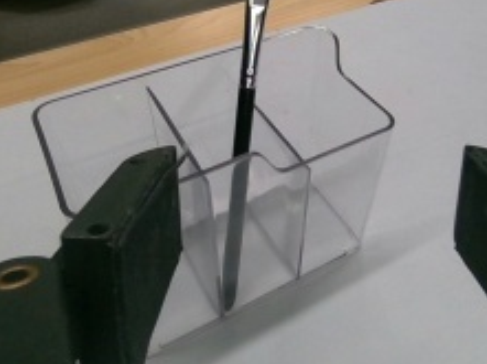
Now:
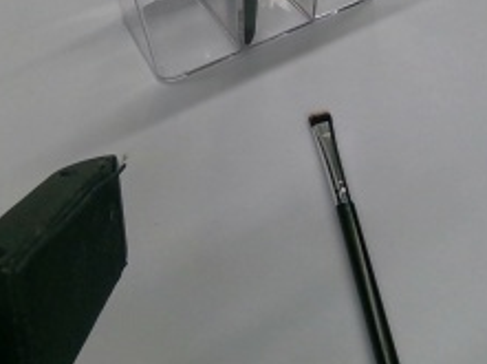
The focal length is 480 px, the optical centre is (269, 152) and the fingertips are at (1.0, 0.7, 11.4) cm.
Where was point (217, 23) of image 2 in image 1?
[197, 282]
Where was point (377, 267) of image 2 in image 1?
out of view
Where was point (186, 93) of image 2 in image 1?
out of view
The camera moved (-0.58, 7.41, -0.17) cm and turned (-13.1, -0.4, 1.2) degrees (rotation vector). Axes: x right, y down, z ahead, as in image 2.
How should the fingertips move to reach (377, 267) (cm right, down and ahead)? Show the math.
In image 1: out of view, so can't triangulate
Estimated depth ~ 17.9 cm
Right of the camera = (x - centre x) * depth / focal length = (377 - 269) * 17.9 / 480 = 4.0 cm
Down from the camera = (y - centre y) * depth / focal length = (267 - 152) * 17.9 / 480 = 4.3 cm
From the fingertips = (right, down, depth) - fingertips = (4.0, 4.3, 17.9) - (1.0, 0.7, 11.4) = (3.0, 3.6, 6.5) cm
If I closed now, would that point be between the fingertips? no
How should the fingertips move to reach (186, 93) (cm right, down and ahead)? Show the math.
In image 1: out of view, so can't triangulate
Estimated depth ~ 22.5 cm
Right of the camera = (x - centre x) * depth / focal length = (186 - 269) * 22.5 / 480 = -3.9 cm
Down from the camera = (y - centre y) * depth / focal length = (93 - 152) * 22.5 / 480 = -2.8 cm
From the fingertips = (right, down, depth) - fingertips = (-3.9, -2.8, 22.5) - (1.0, 0.7, 11.4) = (-4.9, -3.5, 11.1) cm
If I closed now, would that point be between the fingertips? no
